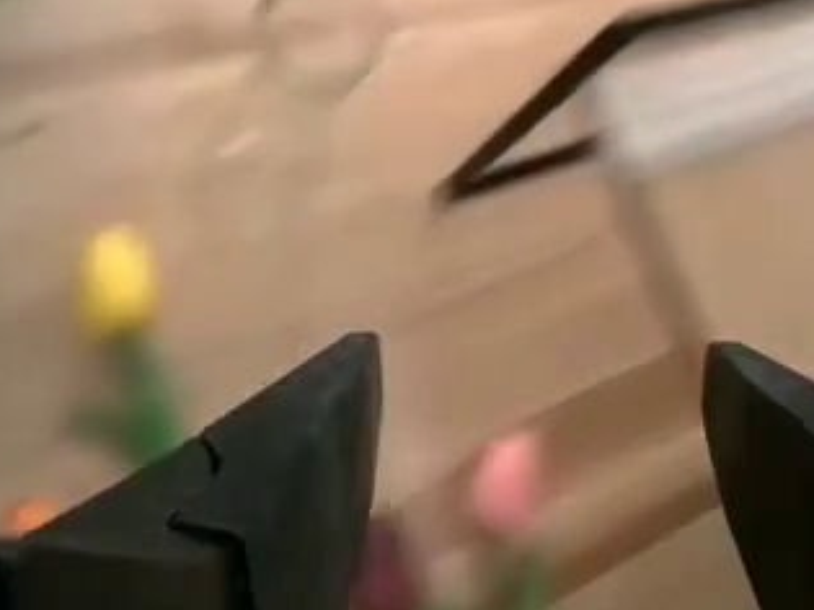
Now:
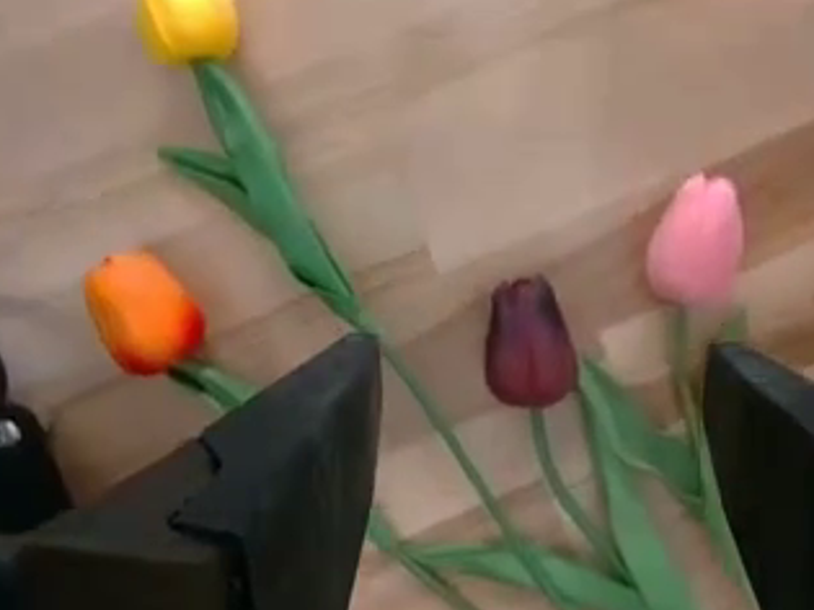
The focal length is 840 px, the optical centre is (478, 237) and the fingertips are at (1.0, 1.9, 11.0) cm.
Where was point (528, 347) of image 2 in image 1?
[382, 575]
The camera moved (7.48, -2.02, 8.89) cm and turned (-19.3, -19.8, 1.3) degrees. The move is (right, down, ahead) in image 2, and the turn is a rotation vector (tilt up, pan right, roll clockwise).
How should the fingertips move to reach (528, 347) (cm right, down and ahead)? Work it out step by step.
Same point in image 1: (382, 575)
Lens distortion: small
Without the rotation = (382, 575) rotated by (19.3, 19.8, -1.3) degrees = (680, 275)
Disparity in x = 680 - 528 = 152 px
Pixels from centre = 680 - 478 = 202 px
Depth = (focal length * move right - pixels from centre * move ahead) / disparity = (840 * 7.48 - 202 * 8.89) / 152 = (6283.2 - 1795.78) / 152 = 4487.42 / 152 = 29.5 cm
Right of the camera = (x - centre x) * depth / focal length = (528 - 478) * 29.5 / 840 = 1.8 cm
Down from the camera = (y - centre y) * depth / focal length = (347 - 237) * 29.5 / 840 = 3.9 cm
Offset = (right, down, depth) - fingertips = (1.8, 3.9, 29.5) - (1.0, 1.9, 11.0) = (0.8, 2.0, 18.5) cm
Would closing now pinch that exact spot? no
